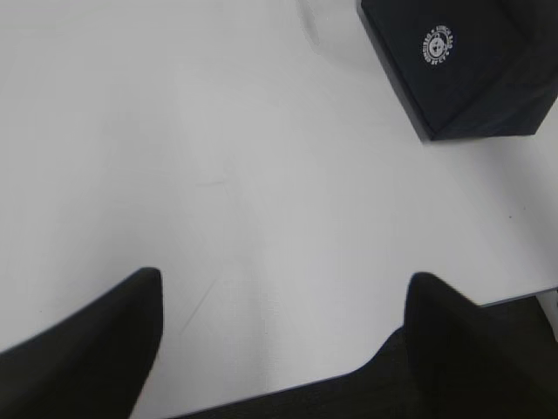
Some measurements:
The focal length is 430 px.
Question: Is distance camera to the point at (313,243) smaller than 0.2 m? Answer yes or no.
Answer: No.

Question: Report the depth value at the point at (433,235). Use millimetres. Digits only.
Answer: 365

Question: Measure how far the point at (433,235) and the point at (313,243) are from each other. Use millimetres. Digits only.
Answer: 103

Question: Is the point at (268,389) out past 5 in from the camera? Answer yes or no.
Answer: Yes.

